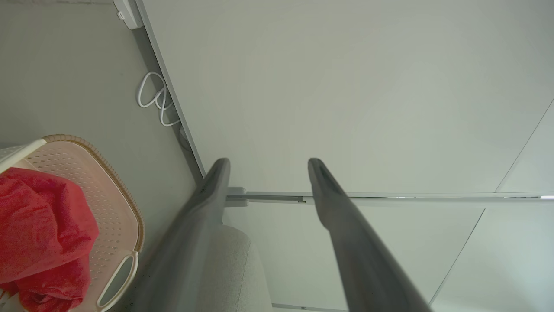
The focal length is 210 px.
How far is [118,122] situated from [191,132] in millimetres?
248

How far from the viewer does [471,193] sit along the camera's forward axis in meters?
0.809

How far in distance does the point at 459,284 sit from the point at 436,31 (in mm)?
1377

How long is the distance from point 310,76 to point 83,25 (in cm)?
58.9

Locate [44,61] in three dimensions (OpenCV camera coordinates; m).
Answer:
(-0.471, -0.178, 0.400)

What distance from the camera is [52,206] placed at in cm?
31.0

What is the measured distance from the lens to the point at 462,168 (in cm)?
75.4

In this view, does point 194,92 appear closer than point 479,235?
Yes

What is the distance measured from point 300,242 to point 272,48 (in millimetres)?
935

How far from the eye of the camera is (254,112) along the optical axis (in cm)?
72.3

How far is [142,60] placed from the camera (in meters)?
0.670

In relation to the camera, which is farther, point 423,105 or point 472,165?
point 472,165

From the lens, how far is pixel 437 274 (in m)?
1.106

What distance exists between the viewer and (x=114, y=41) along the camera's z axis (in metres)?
0.567

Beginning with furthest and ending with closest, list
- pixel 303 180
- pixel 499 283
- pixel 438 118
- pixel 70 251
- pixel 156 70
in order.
pixel 499 283 → pixel 303 180 → pixel 156 70 → pixel 438 118 → pixel 70 251

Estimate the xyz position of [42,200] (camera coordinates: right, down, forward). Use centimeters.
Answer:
(-35.5, 7.7, 30.1)

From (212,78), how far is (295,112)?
287mm

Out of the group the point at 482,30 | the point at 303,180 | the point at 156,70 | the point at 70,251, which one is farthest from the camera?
the point at 303,180

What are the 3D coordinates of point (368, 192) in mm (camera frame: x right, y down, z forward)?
(382, 179, 874)

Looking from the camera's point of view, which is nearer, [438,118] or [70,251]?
[70,251]

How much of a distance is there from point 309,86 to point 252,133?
262mm

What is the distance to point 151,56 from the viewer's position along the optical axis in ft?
2.314

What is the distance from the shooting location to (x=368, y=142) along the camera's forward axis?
741mm
